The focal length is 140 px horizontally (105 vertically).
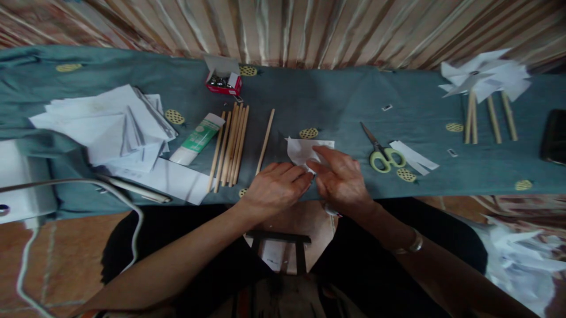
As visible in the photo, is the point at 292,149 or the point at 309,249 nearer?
the point at 292,149

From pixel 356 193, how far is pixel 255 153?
178mm

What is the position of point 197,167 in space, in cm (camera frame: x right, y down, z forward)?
(-13.8, 1.0, 24.2)

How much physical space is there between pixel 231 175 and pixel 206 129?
106 mm

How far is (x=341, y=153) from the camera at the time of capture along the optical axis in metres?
0.215

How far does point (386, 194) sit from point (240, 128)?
0.313 meters

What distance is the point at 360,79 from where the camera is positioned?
289mm

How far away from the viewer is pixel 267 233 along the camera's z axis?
2.151 ft

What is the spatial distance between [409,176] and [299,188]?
0.242m

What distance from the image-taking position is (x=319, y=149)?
0.229 metres

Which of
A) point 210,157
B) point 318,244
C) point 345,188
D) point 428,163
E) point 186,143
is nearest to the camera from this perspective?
point 345,188

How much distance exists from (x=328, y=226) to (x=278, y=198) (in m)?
0.642

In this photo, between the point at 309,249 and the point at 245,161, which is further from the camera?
the point at 309,249

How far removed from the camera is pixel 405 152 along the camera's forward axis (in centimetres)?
27.8

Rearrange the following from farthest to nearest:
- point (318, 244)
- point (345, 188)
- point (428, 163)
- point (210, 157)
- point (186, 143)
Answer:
1. point (318, 244)
2. point (428, 163)
3. point (210, 157)
4. point (186, 143)
5. point (345, 188)

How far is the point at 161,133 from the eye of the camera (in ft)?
0.753

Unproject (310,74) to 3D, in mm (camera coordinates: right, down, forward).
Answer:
(64, -230, 280)

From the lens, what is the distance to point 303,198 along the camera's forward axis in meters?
0.246

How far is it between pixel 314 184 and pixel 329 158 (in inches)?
2.85

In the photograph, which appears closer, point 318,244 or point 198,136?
point 198,136

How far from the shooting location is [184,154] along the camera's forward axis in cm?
22.7

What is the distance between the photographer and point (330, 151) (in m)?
0.218

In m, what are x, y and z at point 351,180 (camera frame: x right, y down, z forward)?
(0.101, 0.033, 0.195)
